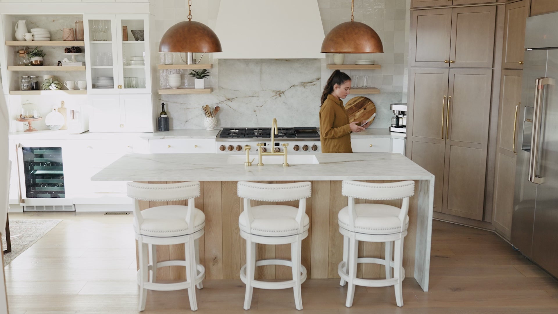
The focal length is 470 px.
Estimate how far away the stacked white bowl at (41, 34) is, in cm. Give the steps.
Edge pixels: (31, 32), (49, 32)
Physical size: about 21.0 cm
Apparent size = 49 - 31 = 18 px
Distance = focal length * physical size / apparent size = 470 * 21.0 / 18 = 548.3 cm
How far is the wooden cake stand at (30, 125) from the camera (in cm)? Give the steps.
Edge pixels: (16, 119), (41, 118)
Physical size: about 29.7 cm
Apparent size = sqrt((41 - 16)^2 + (119 - 118)^2) = 25 px
Distance = focal length * physical size / apparent size = 470 * 29.7 / 25 = 558.4 cm
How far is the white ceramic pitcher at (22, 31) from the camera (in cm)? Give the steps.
Edge pixels: (22, 20), (21, 40)
Physical size: about 23.4 cm
Apparent size = sqrt((22 - 21)^2 + (40 - 20)^2) = 20 px
Distance = focal length * physical size / apparent size = 470 * 23.4 / 20 = 549.9 cm
